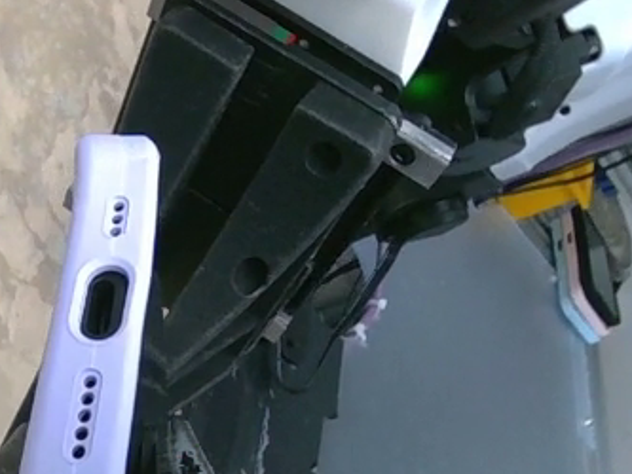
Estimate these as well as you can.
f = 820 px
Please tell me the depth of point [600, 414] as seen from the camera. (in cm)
It's about 95.5 centimetres away.

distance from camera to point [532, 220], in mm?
Close to 1001 millimetres.

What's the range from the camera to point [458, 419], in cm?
Estimated at 66.5 centimetres.

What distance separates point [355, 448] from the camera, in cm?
Approximately 53.1 centimetres.

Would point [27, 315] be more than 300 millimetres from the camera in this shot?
Yes

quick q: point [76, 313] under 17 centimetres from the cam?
Yes

